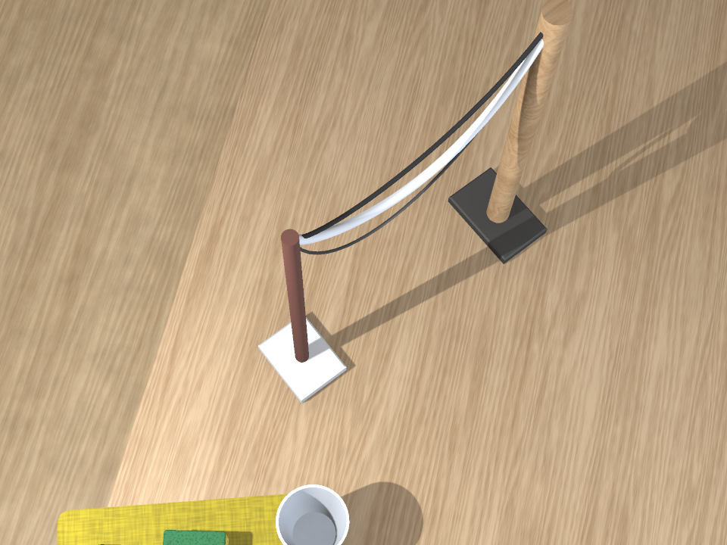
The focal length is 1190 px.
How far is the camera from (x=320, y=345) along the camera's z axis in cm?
135.8

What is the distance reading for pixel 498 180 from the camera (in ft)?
4.35

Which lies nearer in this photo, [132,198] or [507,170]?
[507,170]

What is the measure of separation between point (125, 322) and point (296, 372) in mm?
948

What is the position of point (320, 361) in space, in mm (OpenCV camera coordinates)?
(-49, 101, 1351)

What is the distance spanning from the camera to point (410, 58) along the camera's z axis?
151.7 centimetres

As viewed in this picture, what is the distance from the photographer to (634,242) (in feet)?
4.68

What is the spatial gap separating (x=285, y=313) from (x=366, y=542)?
28.0 cm

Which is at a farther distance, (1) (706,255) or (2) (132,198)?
(2) (132,198)

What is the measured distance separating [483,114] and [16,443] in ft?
4.37

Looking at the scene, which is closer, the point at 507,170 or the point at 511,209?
the point at 507,170

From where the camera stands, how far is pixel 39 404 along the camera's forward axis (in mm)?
2158

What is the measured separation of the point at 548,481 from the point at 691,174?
42.9 cm

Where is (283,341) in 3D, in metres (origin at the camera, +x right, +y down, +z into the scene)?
(-0.092, 0.079, 1.359)

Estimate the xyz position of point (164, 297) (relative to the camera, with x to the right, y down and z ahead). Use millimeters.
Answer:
(-375, 48, 2238)

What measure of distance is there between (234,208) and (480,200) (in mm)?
297

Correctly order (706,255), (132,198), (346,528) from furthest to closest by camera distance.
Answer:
(132,198), (706,255), (346,528)

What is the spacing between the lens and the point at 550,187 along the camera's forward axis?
1.45 metres

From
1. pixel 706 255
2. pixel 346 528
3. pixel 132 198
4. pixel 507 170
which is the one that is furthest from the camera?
pixel 132 198

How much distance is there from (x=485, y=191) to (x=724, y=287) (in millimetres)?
305

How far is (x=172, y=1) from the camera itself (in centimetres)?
248.1

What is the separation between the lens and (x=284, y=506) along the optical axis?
4.027ft

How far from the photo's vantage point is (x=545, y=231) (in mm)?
1421
